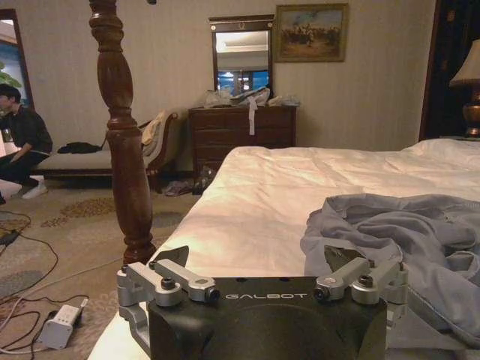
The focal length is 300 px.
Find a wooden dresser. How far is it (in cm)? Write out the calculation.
Position in the image: (219, 129)
Edge pixels: (192, 142), (294, 140)
Span in pixels = sqrt((294 - 192)^2 + (142 - 140)^2) = 102 px
Real span: about 115.7 cm
Distance from the camera = focal length * real span / span in pixels = 300 * 115.7 / 102 = 340.3 cm
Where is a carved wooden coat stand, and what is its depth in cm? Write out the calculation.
Position in the image: (130, 184)
Edge pixels: (107, 133), (137, 128)
Span in pixels = sqrt((137 - 107)^2 + (133 - 128)^2) = 30 px
Real span: about 7.4 cm
Distance from the camera = focal length * real span / span in pixels = 300 * 7.4 / 30 = 74.0 cm
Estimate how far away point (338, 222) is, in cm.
46.6
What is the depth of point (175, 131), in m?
3.274
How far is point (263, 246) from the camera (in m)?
0.562
